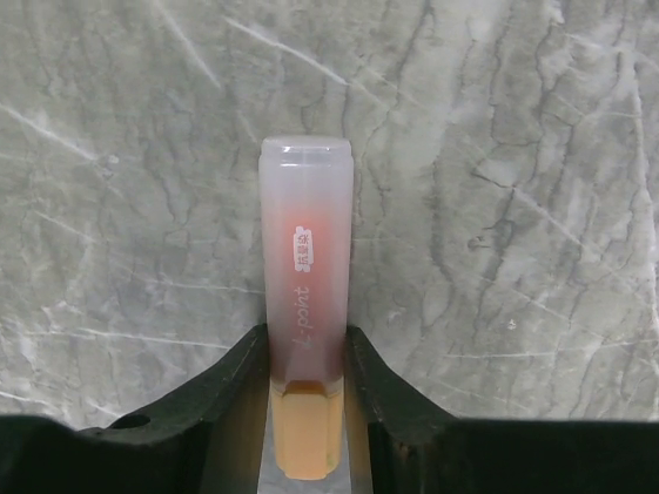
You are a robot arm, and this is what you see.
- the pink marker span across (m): 0.023
